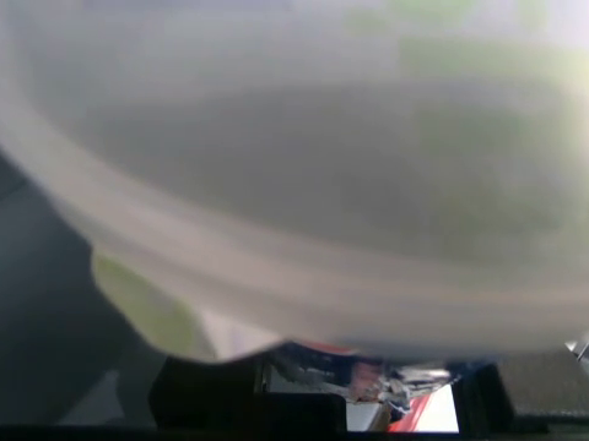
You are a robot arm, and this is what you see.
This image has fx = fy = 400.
> Depth to point x=22, y=350, please. Measure in metres. A rough figure will do.
0.22
> distance camera point x=5, y=283
Measure in metres. A rough figure will do.
0.24
> Tell me the distance from the viewpoint to point x=30, y=273. Measure in metres. A rough figure will do.
0.24
> I'd like the distance from the camera to point x=3, y=395. Measure in metres. A rough figure will do.
0.21
> Point x=64, y=295 is how far from the camera (metres)? A rough figure will do.
0.24
> depth of point x=25, y=210
Measure in metres. A rough figure will do.
0.27
